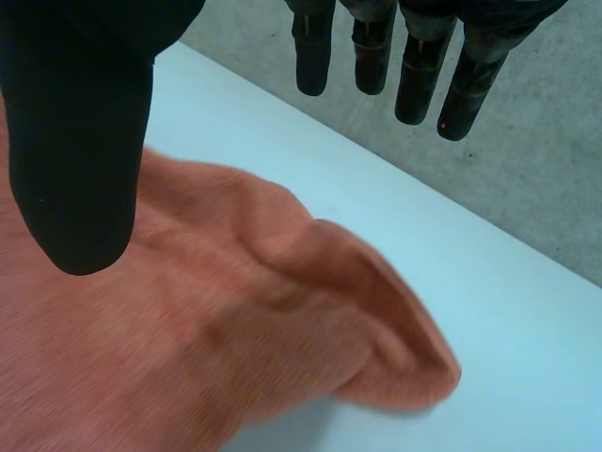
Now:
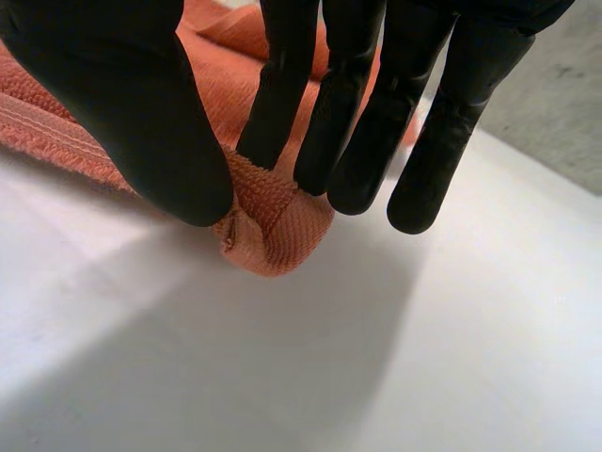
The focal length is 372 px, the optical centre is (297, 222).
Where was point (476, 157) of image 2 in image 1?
[536, 295]
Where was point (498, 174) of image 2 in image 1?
[558, 315]
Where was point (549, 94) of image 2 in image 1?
[599, 226]
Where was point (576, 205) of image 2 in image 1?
out of view
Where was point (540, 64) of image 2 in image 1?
[589, 200]
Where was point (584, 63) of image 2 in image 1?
out of view
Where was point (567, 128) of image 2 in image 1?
out of view
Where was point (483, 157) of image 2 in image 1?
[541, 293]
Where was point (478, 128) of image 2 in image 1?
[531, 249]
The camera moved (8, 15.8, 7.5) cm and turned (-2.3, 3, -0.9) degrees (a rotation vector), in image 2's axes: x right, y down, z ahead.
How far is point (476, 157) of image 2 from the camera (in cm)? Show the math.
Same point in image 1: (536, 295)
Lens distortion: small
With the camera's turn undone = (536, 295) rotated by (2.3, -3, 0.9) degrees = (507, 281)
Shift in y = 281 − 157 = 124 px
Pixels from centre = 281 − 222 = 59 px
Depth = (focal length × move down − pixels from centre × move ahead) / shift = (372 × 15.8 − 59 × 7.5) / 124 = (5877.6 − 442.5) / 124 = 5435.1 / 124 = 43.8 cm
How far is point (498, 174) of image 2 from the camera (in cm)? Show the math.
Same point in image 1: (558, 315)
Lens distortion: small
With the camera's turn undone = (558, 315) rotated by (2.3, -3, 0.9) degrees = (526, 300)
Shift in y = 300 − 174 = 126 px
Pixels from centre = 300 − 222 = 78 px
Depth = (focal length × move down − pixels from centre × move ahead) / shift = (372 × 15.8 − 78 × 7.5) / 126 = (5877.6 − 585) / 126 = 5292.6 / 126 = 42.0 cm
